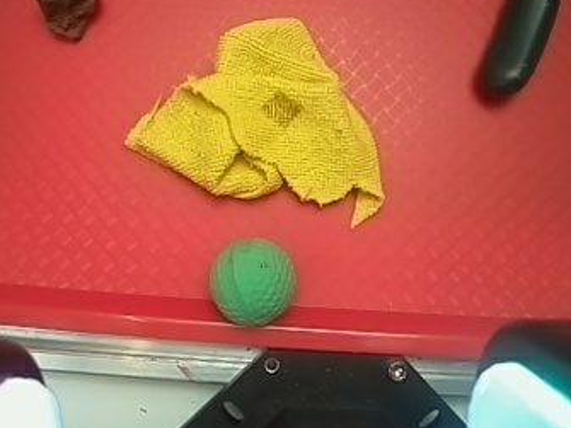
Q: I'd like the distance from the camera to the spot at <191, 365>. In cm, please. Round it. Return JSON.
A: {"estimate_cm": 29}
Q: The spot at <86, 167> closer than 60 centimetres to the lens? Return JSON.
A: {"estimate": true}
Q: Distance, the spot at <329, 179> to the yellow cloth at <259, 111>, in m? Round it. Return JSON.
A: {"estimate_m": 0.05}
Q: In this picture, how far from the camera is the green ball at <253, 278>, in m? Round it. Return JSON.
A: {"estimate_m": 0.26}
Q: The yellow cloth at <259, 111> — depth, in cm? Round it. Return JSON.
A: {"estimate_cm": 27}
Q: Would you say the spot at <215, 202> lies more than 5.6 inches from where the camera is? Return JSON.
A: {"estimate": true}
